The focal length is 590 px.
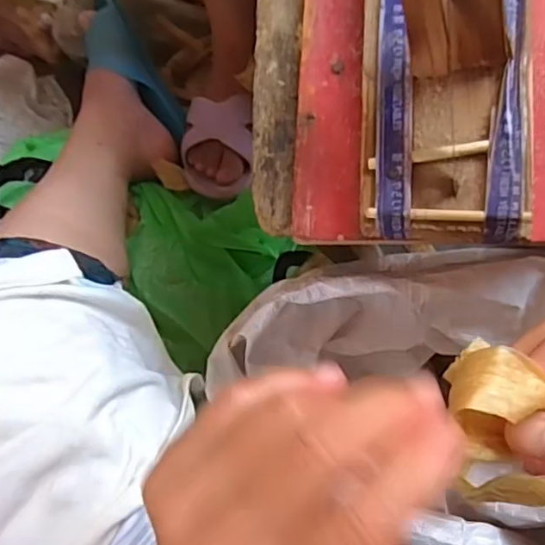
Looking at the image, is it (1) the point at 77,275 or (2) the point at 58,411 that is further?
(1) the point at 77,275

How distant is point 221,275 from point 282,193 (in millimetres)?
295

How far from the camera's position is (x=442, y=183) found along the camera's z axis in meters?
0.29

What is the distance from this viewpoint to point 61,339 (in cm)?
42.1

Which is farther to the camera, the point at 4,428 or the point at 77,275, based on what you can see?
the point at 77,275

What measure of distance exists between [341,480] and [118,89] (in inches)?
25.71

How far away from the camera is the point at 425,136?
30.2 centimetres

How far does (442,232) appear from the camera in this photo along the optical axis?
29.2cm

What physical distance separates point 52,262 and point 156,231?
8.33 inches

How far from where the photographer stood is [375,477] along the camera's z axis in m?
0.15

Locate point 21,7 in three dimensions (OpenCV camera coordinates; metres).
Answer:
(-0.317, -0.342, 0.877)

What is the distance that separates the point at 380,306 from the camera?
1.658 feet

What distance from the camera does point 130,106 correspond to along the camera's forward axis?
715 millimetres

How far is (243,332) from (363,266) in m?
0.11

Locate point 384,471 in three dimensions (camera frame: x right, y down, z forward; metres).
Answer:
(0.031, 0.055, 0.156)

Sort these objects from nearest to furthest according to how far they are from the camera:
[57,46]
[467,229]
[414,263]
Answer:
[467,229], [414,263], [57,46]

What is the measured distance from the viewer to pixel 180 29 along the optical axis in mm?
823

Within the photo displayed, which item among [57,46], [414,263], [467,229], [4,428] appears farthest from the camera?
[57,46]

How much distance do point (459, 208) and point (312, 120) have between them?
0.333 feet

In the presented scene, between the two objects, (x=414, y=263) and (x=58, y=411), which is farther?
(x=414, y=263)

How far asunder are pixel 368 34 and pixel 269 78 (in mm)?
69

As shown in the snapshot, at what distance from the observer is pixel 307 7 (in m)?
0.35

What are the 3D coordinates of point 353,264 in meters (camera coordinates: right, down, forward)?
(0.069, -0.006, 0.485)
